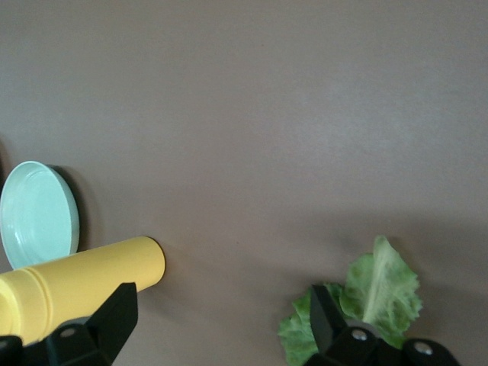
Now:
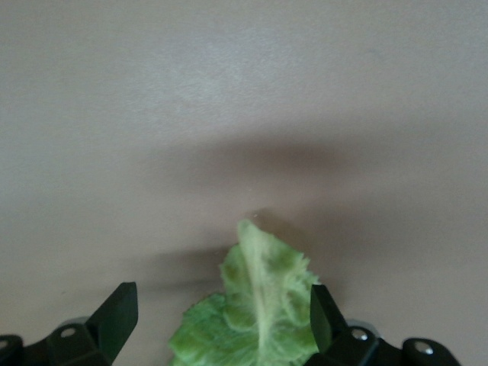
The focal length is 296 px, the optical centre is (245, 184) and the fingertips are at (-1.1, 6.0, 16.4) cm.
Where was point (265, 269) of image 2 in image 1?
[385, 274]
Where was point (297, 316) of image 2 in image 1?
[396, 323]
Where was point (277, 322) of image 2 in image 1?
[378, 320]
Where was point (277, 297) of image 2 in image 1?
[385, 300]
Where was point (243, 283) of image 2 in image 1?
[363, 281]
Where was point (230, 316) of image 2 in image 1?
[343, 303]
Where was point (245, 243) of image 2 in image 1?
[378, 251]
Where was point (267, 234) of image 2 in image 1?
[395, 251]
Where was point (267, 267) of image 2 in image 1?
[386, 273]
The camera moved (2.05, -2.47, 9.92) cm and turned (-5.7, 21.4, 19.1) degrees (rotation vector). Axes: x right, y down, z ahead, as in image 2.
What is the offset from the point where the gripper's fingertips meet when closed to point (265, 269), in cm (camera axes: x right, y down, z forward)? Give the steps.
Same point in image 1: (385, 274)
Lens distortion: small
With the camera's turn undone = (385, 274) rotated by (5.7, -21.4, -19.1) degrees = (280, 208)
Disparity in y = 208 - 269 = -61 px
Pixels from centre = 208 - 184 = 24 px
Depth = (focal length · move down - pixels from centre · move ahead) / disparity = (296 · (-2.47) - 24 · 9.92) / (-61) = (-731.12 - 238.08) / (-61) = -969.2 / (-61) = 15.9 cm
Right of the camera = (x - centre x) · depth / focal length = (265 - 245) · 15.9 / 296 = 1.1 cm
Down from the camera = (y - centre y) · depth / focal length = (269 - 184) · 15.9 / 296 = 4.6 cm
Offset = (right, down, depth) - fingertips = (1.1, 4.6, 15.9) - (-1.1, 6.0, 16.4) = (2.2, -1.4, -0.5) cm
Between the fingers? maybe
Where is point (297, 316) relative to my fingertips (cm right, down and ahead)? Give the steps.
Same point in image 1: (396, 323)
Lens distortion: small
With the camera's turn undone = (396, 323) rotated by (5.7, -21.4, -19.1) degrees = (299, 243)
Disparity in y = 243 - 316 = -73 px
Pixels from centre = 243 - 184 = 59 px
Depth = (focal length · move down - pixels from centre · move ahead) / disparity = (296 · (-2.47) - 59 · 9.92) / (-73) = (-731.12 - 585.28) / (-73) = -1316.4 / (-73) = 18.0 cm
Right of the camera = (x - centre x) · depth / focal length = (297 - 245) · 18.0 / 296 = 3.2 cm
Down from the camera = (y - centre y) · depth / focal length = (316 - 184) · 18.0 / 296 = 8.0 cm
Offset = (right, down, depth) - fingertips = (3.2, 8.0, 18.0) - (-1.1, 6.0, 16.4) = (4.3, 2.0, 1.6) cm
Between the fingers? no
